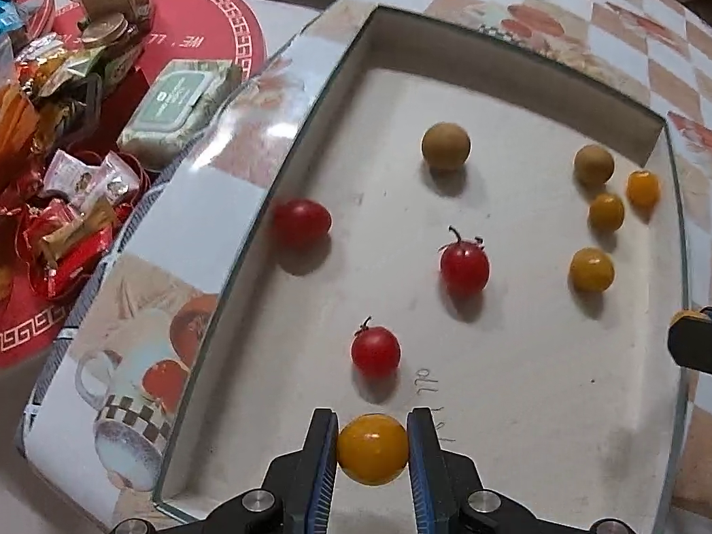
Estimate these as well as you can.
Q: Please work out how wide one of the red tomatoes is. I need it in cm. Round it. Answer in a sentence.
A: The estimated width of one of the red tomatoes is 2 cm.
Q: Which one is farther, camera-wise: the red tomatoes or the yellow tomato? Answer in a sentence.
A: Depth comparison of the red tomatoes and the yellow tomato: the farther is the red tomatoes.
